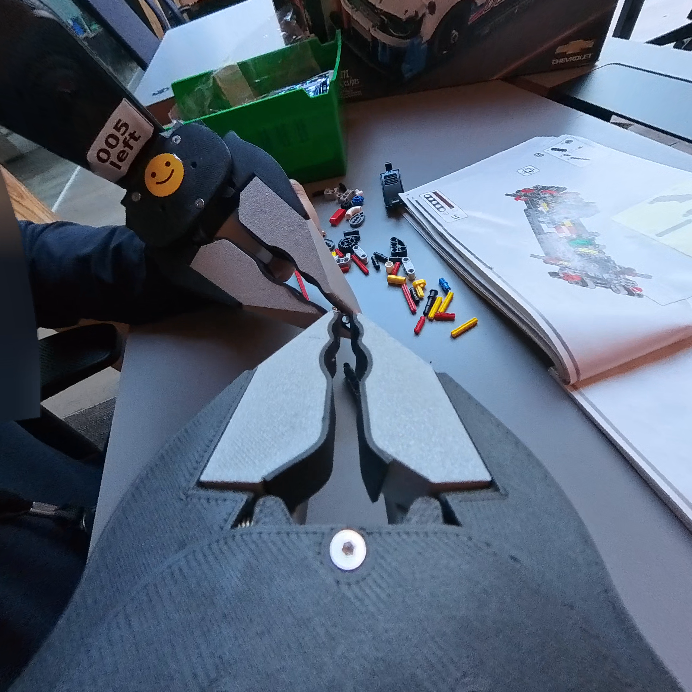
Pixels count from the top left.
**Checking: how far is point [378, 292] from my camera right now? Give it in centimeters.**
27.3 cm

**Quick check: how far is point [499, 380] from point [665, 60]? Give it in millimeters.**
528 mm

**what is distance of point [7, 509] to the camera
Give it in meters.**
0.201 m

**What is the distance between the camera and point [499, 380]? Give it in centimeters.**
20.3 cm

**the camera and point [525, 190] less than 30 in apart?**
yes

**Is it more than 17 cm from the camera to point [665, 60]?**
yes

